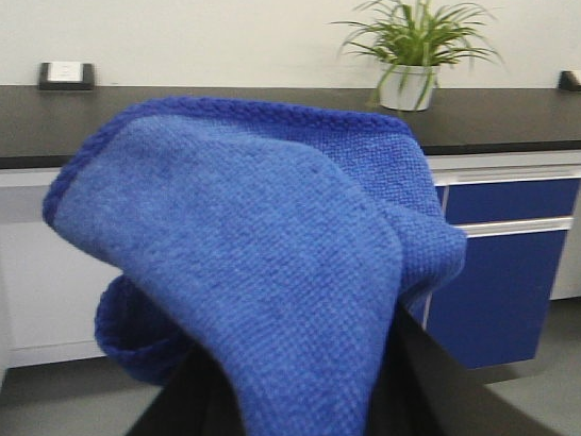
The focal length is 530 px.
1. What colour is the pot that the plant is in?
White
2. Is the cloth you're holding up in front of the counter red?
No, the cloth in front of the counter is blue.
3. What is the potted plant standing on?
The dark countertop
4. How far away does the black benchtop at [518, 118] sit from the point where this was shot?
1.50 m.
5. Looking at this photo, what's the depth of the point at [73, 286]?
1.53 m.
